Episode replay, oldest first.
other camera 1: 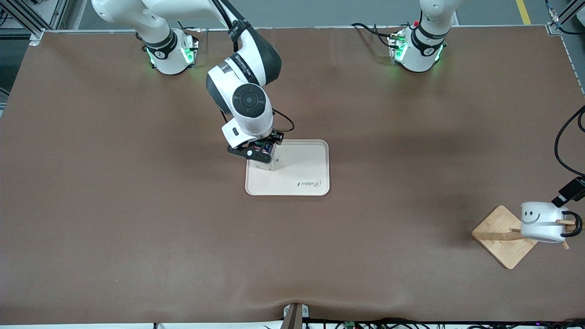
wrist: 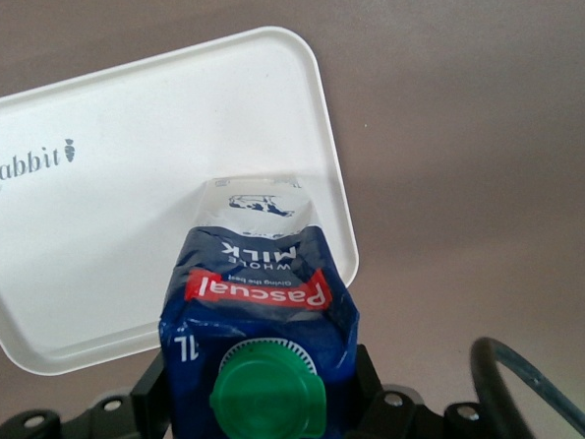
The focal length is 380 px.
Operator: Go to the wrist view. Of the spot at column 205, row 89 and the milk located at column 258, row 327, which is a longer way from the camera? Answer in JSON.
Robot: {"result": "spot at column 205, row 89"}
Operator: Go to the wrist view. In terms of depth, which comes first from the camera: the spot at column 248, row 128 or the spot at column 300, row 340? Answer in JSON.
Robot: {"result": "spot at column 300, row 340"}
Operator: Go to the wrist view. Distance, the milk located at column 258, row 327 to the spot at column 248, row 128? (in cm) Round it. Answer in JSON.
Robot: {"result_cm": 20}
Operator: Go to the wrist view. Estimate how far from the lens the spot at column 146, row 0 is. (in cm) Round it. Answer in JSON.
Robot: {"result_cm": 26}
